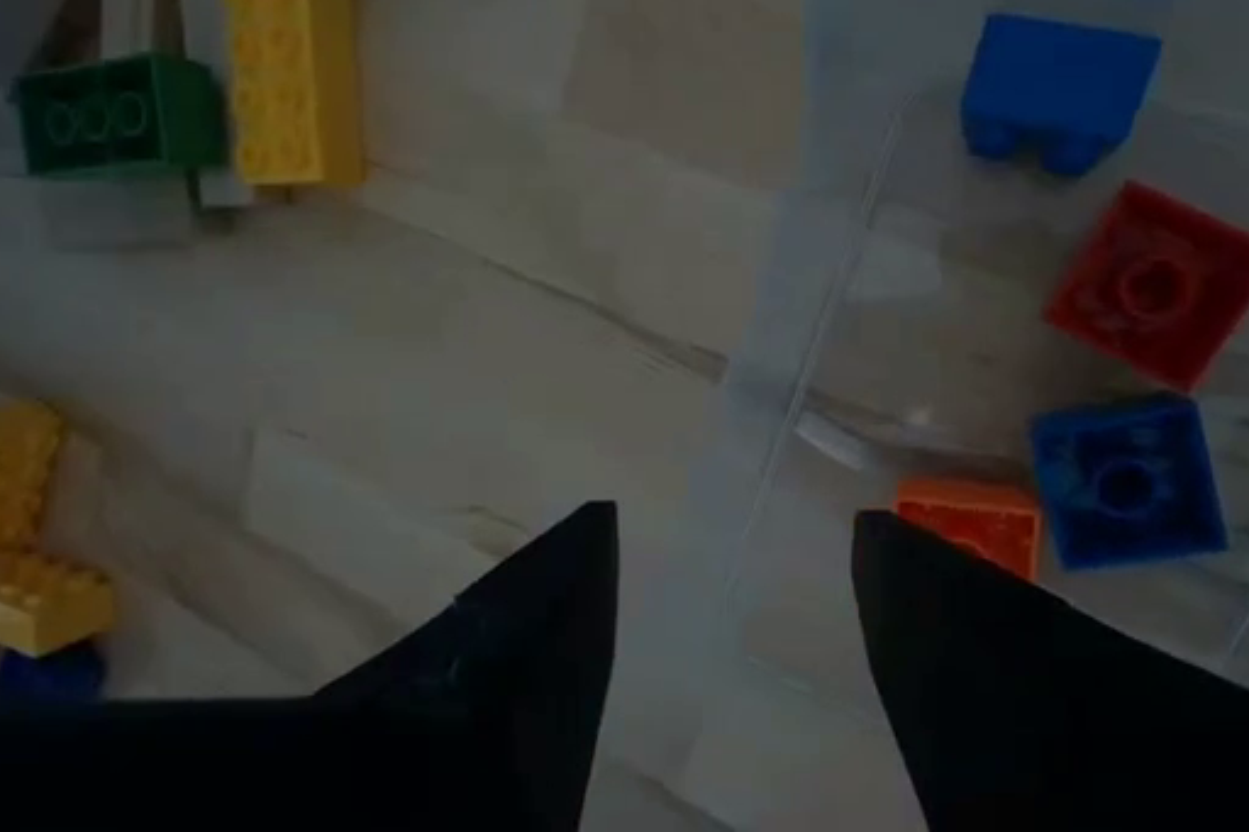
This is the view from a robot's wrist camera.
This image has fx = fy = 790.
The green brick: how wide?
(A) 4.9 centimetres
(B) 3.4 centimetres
(B) 3.4 centimetres
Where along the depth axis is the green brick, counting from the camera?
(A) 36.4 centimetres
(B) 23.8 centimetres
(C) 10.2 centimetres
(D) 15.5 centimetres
(B) 23.8 centimetres
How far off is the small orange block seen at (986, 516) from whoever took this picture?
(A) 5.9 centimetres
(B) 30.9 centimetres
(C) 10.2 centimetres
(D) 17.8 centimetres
(D) 17.8 centimetres
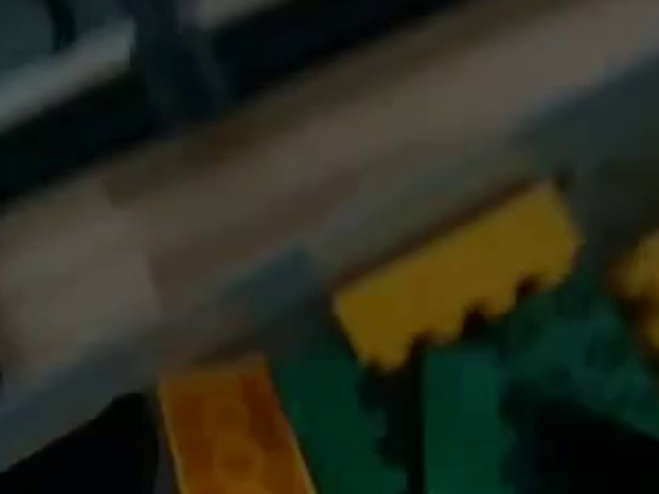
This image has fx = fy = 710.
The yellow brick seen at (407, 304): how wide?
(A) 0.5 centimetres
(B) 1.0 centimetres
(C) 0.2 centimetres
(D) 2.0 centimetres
(D) 2.0 centimetres
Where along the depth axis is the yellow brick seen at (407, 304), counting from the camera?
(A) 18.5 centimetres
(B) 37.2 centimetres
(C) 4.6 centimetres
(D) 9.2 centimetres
(A) 18.5 centimetres
